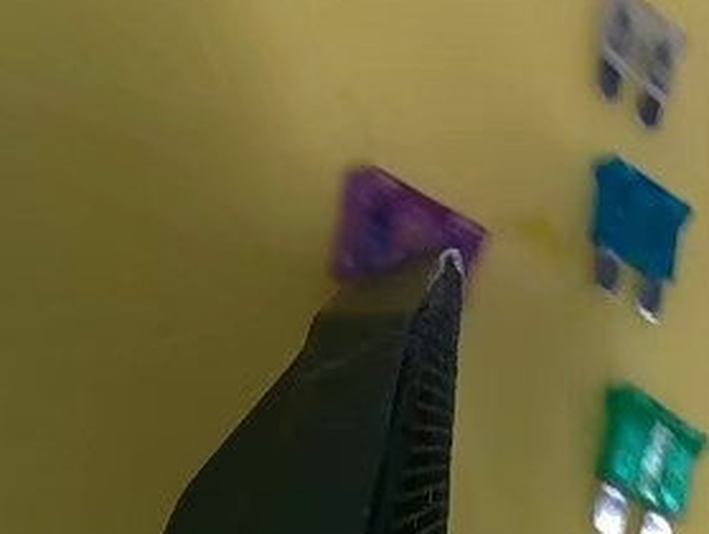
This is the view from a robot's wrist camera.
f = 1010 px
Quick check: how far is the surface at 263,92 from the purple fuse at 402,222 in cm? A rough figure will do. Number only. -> 2
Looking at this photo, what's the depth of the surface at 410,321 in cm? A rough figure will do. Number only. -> 8
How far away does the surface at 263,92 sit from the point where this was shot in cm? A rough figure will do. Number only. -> 11
